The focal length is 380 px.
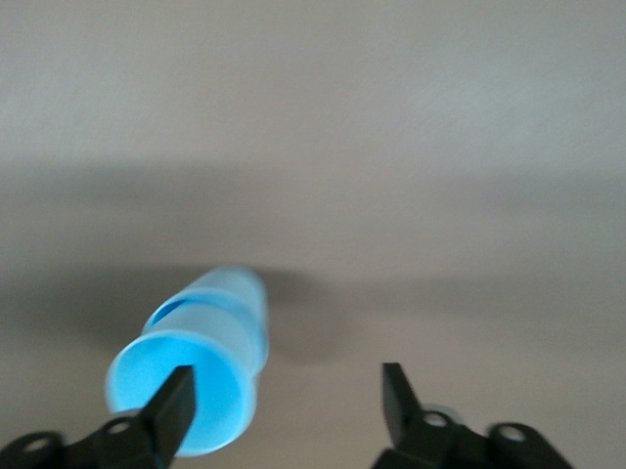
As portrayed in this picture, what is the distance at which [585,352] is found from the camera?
32.6 cm

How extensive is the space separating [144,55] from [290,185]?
13.7 centimetres

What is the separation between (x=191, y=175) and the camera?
0.938 feet

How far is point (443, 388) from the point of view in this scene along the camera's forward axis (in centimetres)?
33.3

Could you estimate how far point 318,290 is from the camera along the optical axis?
1.023 feet

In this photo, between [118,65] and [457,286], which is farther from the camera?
[457,286]

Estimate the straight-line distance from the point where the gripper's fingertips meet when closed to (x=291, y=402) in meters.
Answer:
0.20

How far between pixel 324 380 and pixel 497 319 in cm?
15.7

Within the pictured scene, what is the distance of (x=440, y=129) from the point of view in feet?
0.92

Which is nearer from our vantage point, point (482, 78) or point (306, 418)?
point (482, 78)

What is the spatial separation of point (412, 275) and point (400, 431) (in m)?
0.20

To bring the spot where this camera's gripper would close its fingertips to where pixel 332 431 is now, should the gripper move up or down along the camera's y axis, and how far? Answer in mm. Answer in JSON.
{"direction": "down", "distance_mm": 120}

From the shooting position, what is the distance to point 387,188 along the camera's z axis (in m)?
0.29

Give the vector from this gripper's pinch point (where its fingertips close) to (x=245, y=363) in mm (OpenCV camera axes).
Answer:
(-23, 2, 18)

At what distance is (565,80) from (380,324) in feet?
0.76

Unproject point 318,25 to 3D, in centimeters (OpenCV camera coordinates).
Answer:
(0.2, -14.7, 26.4)

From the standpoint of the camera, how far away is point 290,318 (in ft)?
1.04

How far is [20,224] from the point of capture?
11.49 inches

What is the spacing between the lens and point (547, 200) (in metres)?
0.29

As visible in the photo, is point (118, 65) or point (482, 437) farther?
point (118, 65)

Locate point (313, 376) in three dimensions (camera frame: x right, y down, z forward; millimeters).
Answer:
(-2, 124, 332)

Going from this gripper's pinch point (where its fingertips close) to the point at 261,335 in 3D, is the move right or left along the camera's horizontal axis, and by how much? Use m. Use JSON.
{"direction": "left", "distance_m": 0.022}

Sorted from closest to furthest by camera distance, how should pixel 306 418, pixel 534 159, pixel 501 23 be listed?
pixel 501 23
pixel 534 159
pixel 306 418

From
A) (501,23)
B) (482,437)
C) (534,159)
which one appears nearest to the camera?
(482,437)

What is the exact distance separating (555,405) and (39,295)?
45.5 centimetres

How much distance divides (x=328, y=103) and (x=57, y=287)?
26.1cm

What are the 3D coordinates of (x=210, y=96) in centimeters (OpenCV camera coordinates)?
(-7.6, -10.1, 27.3)
